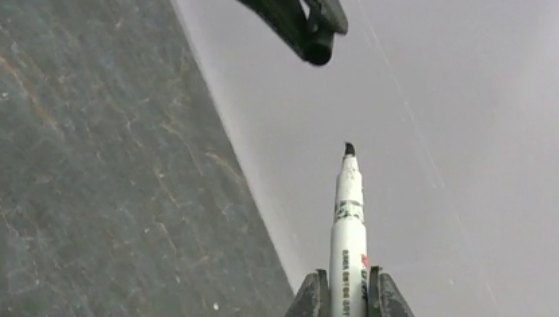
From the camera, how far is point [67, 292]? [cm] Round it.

about 51 cm

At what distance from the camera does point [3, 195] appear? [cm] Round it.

about 51 cm

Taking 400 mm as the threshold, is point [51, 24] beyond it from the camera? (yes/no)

yes

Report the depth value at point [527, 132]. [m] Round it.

about 0.63 m

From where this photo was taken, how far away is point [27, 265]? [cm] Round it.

about 49 cm

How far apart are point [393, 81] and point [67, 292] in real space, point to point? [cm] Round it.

about 44 cm

